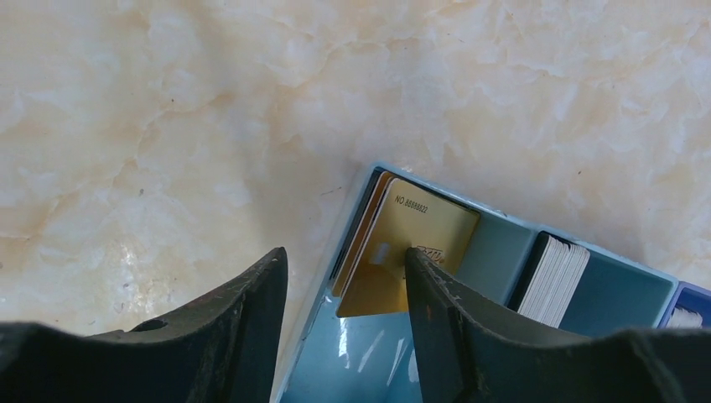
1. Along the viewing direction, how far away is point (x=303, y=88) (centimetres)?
Point (x=303, y=88) lies at roughly 20.2 cm from the camera.
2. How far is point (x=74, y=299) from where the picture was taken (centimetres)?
In camera coordinates, point (x=74, y=299) has a depth of 20.3 cm.
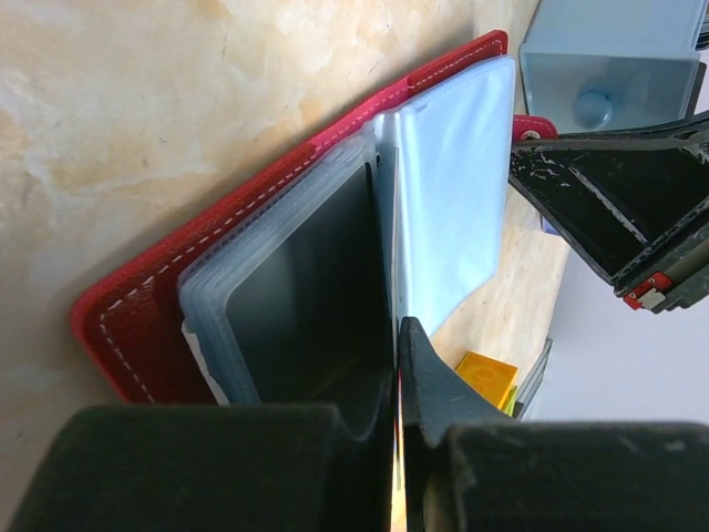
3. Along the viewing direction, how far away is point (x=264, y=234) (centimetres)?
Point (x=264, y=234) lies at roughly 8.6 cm from the camera.
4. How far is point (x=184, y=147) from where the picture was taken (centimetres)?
In camera coordinates, point (x=184, y=147) has a depth of 8.4 cm.
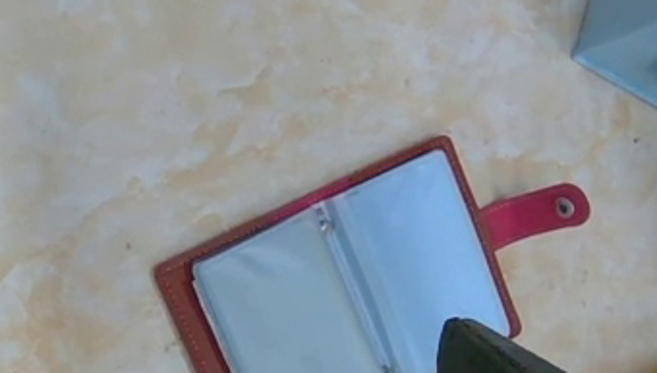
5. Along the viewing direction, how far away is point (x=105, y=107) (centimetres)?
Point (x=105, y=107) lies at roughly 33.7 cm from the camera.
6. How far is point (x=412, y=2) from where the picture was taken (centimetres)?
In camera coordinates, point (x=412, y=2) has a depth of 41.9 cm.
